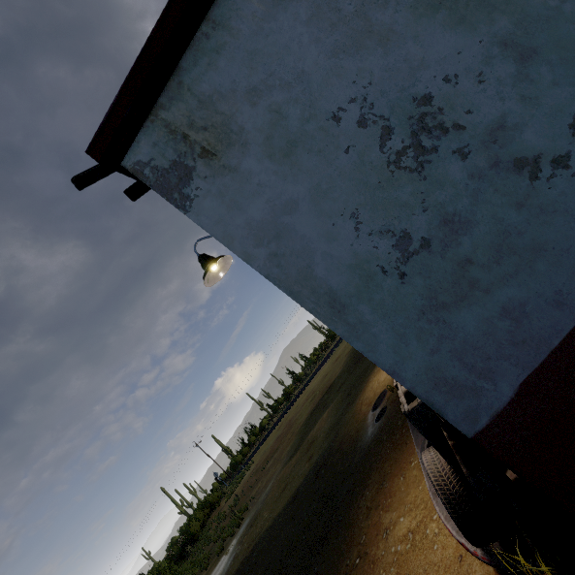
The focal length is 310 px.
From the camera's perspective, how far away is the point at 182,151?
2346 millimetres

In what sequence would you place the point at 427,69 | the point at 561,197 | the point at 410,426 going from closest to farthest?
1. the point at 561,197
2. the point at 427,69
3. the point at 410,426

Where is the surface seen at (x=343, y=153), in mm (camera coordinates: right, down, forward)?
(373, -890, 2057)

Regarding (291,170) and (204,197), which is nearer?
(291,170)

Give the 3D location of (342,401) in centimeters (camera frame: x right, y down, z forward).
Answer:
(223, 459, 1250)

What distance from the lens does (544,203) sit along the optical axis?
179 centimetres

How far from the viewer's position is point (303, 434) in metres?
15.9

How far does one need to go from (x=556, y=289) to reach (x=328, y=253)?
4.35 feet

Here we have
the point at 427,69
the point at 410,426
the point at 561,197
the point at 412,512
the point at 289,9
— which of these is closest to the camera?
the point at 561,197

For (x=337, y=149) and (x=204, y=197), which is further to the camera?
(x=204, y=197)

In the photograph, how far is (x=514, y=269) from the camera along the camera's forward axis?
1.83 metres

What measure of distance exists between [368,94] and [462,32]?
2.02 ft

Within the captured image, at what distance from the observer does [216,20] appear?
226 cm

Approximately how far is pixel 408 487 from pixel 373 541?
78 cm

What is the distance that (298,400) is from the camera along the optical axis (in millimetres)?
32907

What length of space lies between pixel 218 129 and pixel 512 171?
6.36 feet

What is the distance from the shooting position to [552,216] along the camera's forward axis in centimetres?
178

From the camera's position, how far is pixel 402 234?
1.98m

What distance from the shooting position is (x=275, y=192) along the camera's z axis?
85.6 inches

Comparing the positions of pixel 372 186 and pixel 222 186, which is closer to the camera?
pixel 372 186

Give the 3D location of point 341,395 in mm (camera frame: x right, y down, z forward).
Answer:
(2373, 4686, 13562)

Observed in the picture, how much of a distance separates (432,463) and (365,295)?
150 cm

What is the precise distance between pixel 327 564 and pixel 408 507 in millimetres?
2071
